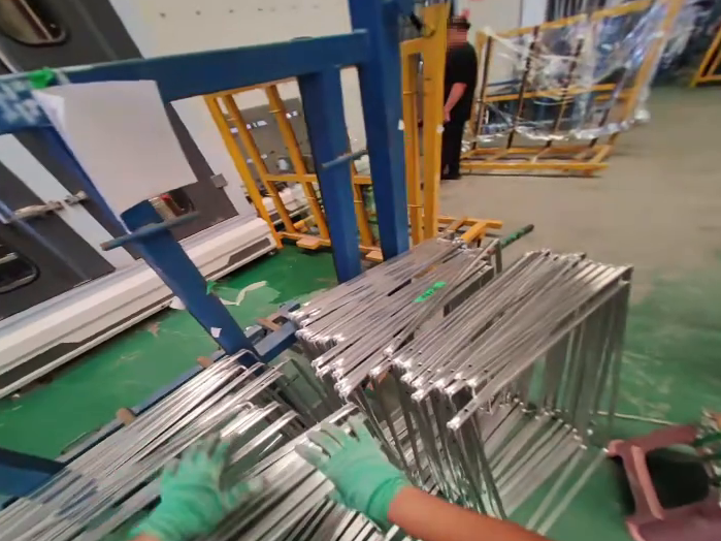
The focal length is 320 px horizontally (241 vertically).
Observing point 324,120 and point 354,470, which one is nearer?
point 354,470

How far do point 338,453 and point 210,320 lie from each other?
374mm

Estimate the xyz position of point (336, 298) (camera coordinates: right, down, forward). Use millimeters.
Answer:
(-60, 92, 788)

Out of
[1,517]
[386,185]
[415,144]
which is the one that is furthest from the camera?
[415,144]

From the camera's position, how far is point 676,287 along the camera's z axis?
219.6 cm

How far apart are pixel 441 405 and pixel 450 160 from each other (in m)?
3.225

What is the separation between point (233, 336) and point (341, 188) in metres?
0.472

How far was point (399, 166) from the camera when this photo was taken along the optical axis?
77.8cm

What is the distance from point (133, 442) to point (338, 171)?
766 mm

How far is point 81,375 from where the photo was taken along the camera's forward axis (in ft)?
5.883

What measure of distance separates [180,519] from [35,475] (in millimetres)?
383

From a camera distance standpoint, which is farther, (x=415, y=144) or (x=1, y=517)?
(x=415, y=144)

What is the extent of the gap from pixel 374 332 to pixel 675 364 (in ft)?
6.134

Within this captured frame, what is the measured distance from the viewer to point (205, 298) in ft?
1.810

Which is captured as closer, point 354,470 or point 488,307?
point 354,470

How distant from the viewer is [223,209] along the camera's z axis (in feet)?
7.590

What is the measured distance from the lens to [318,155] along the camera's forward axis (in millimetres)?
676

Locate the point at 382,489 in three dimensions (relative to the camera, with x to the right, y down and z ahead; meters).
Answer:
(0.029, 0.361, 0.364)

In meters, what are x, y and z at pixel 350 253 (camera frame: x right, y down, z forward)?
(-0.030, -0.050, 0.848)

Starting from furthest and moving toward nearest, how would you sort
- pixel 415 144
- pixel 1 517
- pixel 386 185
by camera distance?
pixel 415 144, pixel 386 185, pixel 1 517

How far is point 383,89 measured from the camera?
2.203 ft

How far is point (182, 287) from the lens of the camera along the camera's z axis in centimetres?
52.1

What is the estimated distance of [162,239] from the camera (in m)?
0.462
